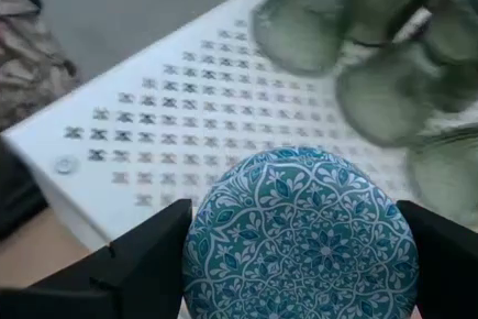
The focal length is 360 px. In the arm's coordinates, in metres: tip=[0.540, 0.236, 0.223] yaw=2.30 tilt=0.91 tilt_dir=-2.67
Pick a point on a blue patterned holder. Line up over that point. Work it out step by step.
Blue patterned holder: at (300, 268)
Spot straight below the gripper: (297, 217)
Gap right in the picture ≈ -0.007 m
Gap up in the picture ≈ -0.019 m
Picture right, in the arm's axes = (cos(yaw), sin(yaw)) = (cos(2.30), sin(2.30)) = (-0.666, 0.746)
Picture up, in the arm's axes = (-sin(yaw), cos(yaw)) = (-0.746, -0.666)
Move = gap right * picture right + gap up * picture up = -0.007 * (-0.666, 0.746) + (-0.019) * (-0.746, -0.666) = (0.019, 0.007) m
Goal = tip + move = (0.540, 0.236) + (0.019, 0.007) = (0.559, 0.243) m
Length of the move = sqrt(0.019^2 + 0.007^2) = 0.02025 m
Lined up before the move (within 0.02 m)? 0.02025 >= 0.02, so no
